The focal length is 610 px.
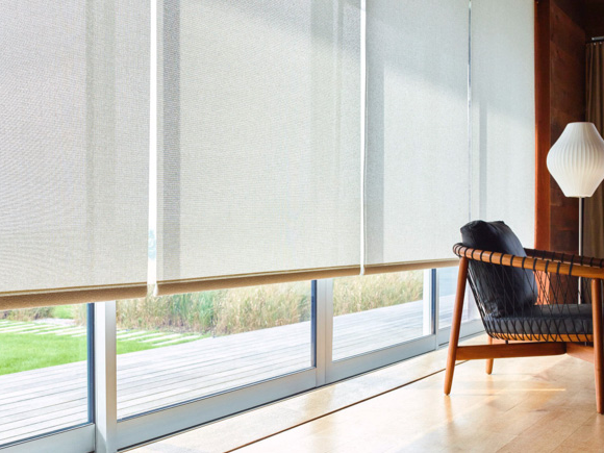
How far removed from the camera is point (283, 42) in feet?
8.30

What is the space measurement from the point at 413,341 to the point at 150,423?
76.6 inches

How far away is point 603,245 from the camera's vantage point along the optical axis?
19.0 ft

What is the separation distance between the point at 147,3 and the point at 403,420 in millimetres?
1825

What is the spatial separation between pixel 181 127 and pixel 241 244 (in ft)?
1.60

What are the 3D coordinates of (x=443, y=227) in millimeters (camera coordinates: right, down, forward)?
(844, 6, 3673)

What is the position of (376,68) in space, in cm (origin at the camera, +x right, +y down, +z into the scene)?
(38, -80, 310)

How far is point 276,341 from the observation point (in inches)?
110

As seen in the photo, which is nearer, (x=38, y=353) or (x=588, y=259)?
(x=38, y=353)

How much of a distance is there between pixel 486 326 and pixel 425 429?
70cm

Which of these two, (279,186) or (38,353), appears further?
(279,186)

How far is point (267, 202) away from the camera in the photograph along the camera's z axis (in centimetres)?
243

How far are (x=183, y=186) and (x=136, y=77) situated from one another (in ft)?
1.27

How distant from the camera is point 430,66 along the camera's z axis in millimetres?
3585

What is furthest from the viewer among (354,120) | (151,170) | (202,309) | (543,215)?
(543,215)

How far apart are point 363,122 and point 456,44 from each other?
125 cm

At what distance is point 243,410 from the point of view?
2.55 m

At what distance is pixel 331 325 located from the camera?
3047mm

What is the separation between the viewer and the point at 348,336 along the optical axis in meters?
3.24

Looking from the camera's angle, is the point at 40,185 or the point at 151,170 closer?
the point at 40,185

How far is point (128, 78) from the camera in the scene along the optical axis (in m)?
1.95

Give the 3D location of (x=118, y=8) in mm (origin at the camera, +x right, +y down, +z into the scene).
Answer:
(-576, -682, 1922)

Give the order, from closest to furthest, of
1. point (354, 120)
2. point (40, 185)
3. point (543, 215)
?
point (40, 185) → point (354, 120) → point (543, 215)
